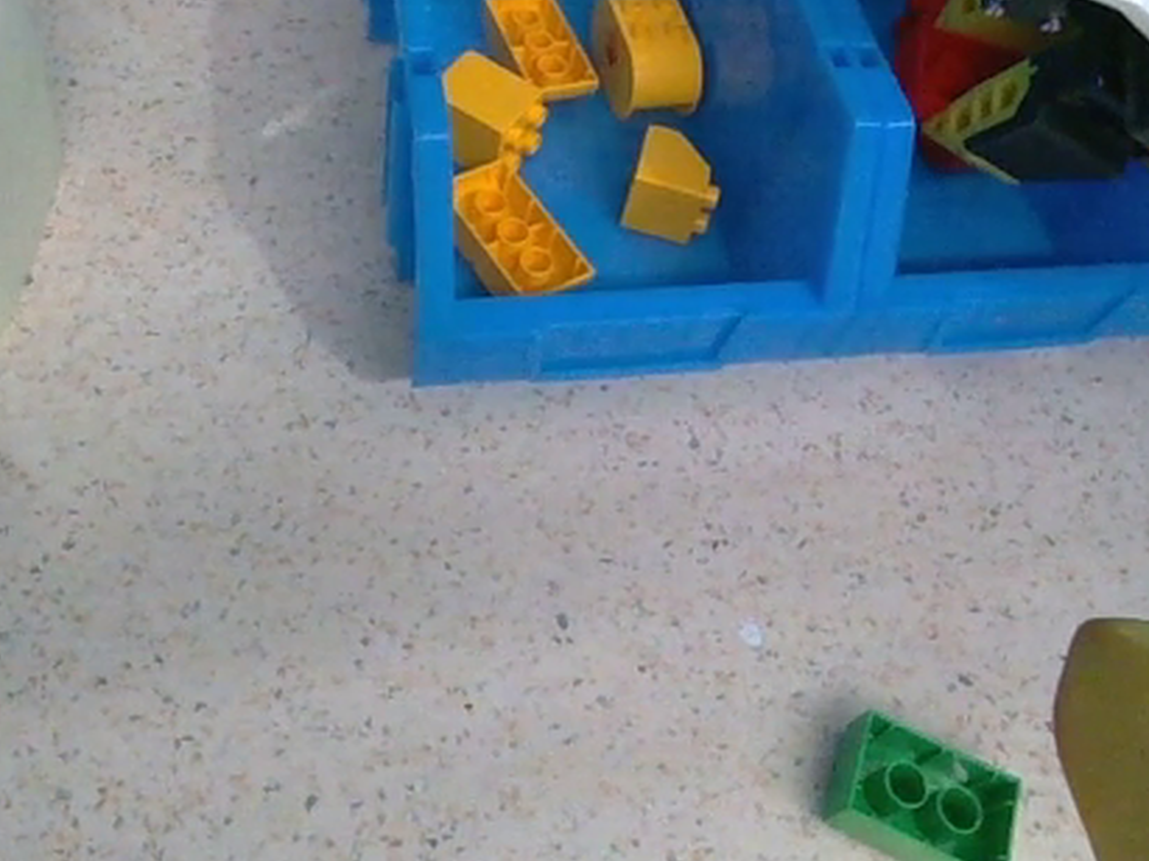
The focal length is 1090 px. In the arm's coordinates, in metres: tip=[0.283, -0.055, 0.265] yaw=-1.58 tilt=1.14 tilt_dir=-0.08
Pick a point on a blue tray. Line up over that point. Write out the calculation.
Blue tray: pixel (582, 342)
Where the gripper would land: below the picture
Gap right in the picture ~ 0.050 m
Gap up in the picture ~ 0.176 m
Picture right, in the arm's axes = (cos(yaw), sin(yaw)) = (cos(-1.58), sin(-1.58)) = (-0.009, -1.000)
Picture up, in the arm's axes = (-sin(yaw), cos(yaw)) = (1.000, -0.009)
Move = gap right * picture right + gap up * picture up = 0.050 * (-0.009, -1.000) + 0.176 * (1.000, -0.009) = (0.176, -0.052) m
Goal = tip + move = (0.283, -0.055) + (0.176, -0.052) = (0.459, -0.107) m
Distance to move = sqrt(0.176**2 + (-0.052)**2) = 0.184 m
Lined up before the move (within 0.02 m)? 0.184 >= 0.02, so no
